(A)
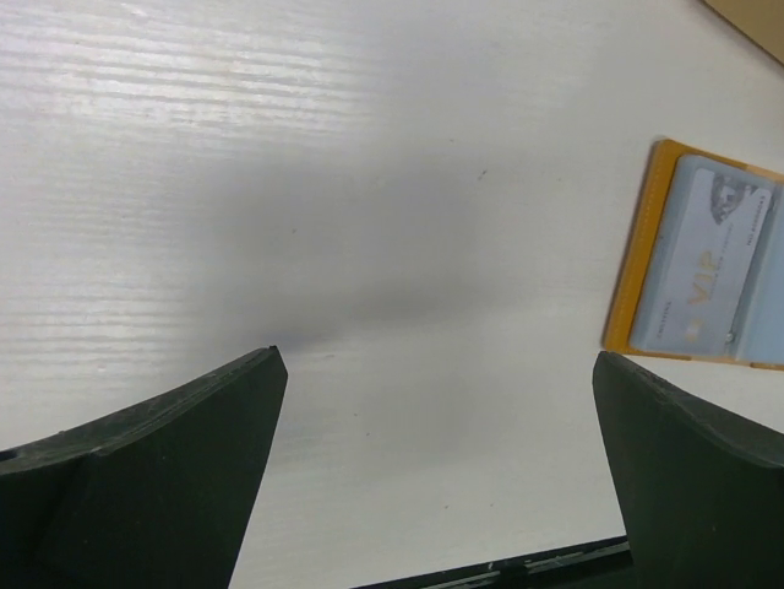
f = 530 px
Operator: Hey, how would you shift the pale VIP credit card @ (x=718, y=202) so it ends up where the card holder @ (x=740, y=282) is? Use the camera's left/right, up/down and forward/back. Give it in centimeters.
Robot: Right 2.1 centimetres, down 3.8 centimetres, forward 1.9 centimetres
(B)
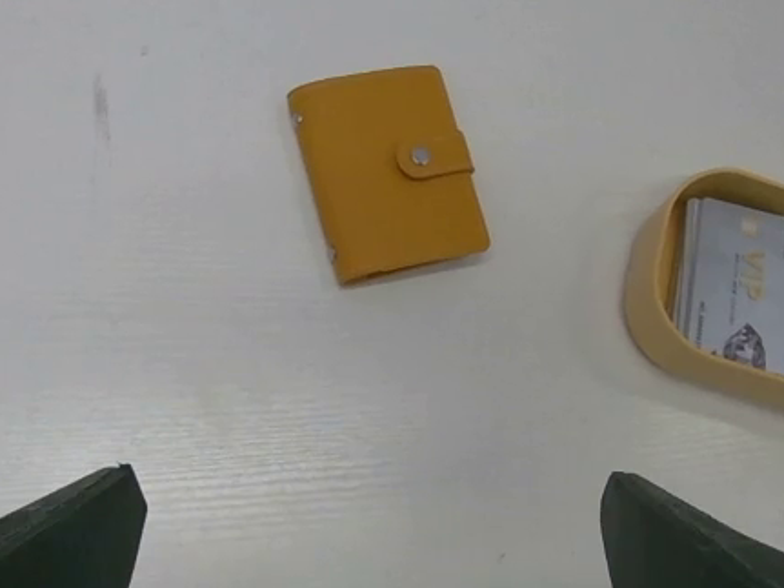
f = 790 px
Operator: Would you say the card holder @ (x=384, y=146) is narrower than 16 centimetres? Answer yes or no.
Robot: Yes
